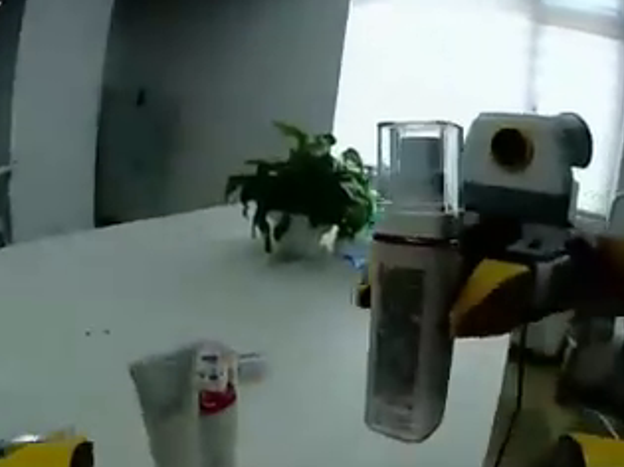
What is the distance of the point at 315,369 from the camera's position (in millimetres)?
613

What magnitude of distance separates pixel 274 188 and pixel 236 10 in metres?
2.397

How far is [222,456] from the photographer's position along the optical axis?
335 millimetres

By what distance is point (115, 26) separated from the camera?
3398 millimetres

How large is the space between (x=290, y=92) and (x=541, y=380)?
7.997ft

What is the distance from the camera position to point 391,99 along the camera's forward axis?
98.42 inches

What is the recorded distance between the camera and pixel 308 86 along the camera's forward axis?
2681 mm

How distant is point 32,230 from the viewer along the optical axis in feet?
8.279

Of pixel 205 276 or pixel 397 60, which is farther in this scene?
pixel 397 60

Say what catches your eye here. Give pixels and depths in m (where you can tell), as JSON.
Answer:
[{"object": "white tube", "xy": [173, 428], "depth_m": 0.285}, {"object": "small red-banded bottle", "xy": [214, 410], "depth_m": 0.318}, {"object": "clear pump bottle", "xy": [409, 303]}, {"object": "potted plant", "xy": [306, 194], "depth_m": 1.072}]

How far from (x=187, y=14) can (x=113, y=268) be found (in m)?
2.898

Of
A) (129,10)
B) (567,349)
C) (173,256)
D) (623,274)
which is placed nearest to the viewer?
(623,274)

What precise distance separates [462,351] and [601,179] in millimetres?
1952

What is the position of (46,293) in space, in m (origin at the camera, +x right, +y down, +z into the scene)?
(-0.534, 0.114, 0.713)

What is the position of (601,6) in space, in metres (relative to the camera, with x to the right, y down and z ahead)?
(1.683, -1.377, 1.771)

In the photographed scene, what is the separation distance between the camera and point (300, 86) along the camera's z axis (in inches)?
106.54

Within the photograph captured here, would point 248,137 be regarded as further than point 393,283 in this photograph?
Yes

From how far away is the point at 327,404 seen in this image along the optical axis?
52.8 cm
